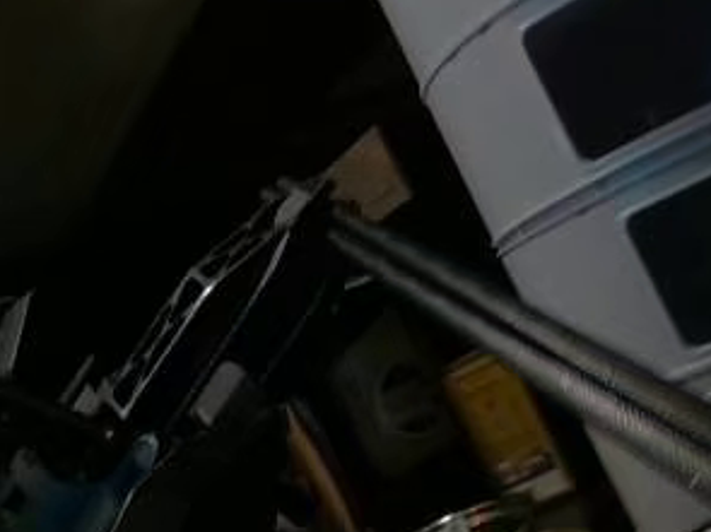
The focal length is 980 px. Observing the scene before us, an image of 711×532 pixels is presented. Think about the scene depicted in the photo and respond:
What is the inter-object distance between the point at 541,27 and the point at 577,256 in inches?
4.62

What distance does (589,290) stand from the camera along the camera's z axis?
49.9 cm

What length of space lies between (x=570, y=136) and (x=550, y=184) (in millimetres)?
28

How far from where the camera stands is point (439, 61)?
21.09 inches

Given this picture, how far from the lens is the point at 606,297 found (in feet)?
1.61

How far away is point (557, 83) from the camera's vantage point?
49.9cm

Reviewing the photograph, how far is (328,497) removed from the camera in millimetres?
826

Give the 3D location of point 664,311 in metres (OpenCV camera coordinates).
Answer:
(0.153, 0.022, 0.470)

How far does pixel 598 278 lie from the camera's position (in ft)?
1.61

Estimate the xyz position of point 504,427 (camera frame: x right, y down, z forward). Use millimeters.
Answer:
(128, 139, 829)

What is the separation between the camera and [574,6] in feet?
1.55

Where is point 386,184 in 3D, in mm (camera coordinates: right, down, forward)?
(32, -81, 968)

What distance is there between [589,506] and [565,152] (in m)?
0.39

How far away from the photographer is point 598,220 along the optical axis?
0.48m

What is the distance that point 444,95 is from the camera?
546mm
